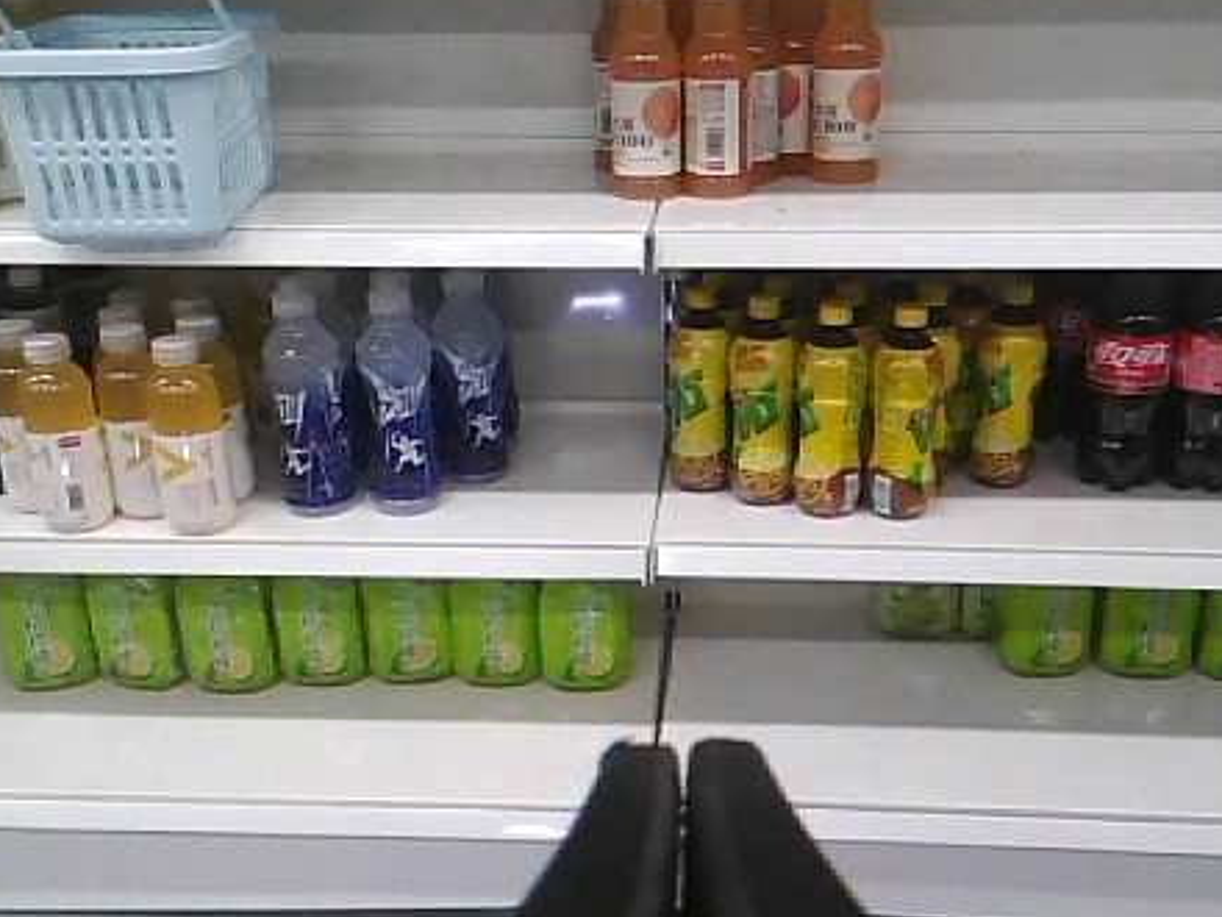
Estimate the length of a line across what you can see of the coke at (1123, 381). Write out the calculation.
Real size ~ 7.5 cm
Opposite edges: (1087, 378), (1167, 385)
Size in pixels = sqrt((1167 - 1087)**2 + (385 - 378)**2) = 80 px
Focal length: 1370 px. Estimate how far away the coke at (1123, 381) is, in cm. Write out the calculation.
Distance from the camera = focal length * real size / size in pixels = 1370 * 7.5 / 80 = 128.4 cm
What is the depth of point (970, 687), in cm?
149.6
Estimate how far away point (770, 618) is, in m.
1.63
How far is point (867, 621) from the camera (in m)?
1.62
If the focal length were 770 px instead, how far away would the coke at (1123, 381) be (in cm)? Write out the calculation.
Distance from the camera = focal length * real size / size in pixels = 770 * 7.5 / 80 = 72.2 cm
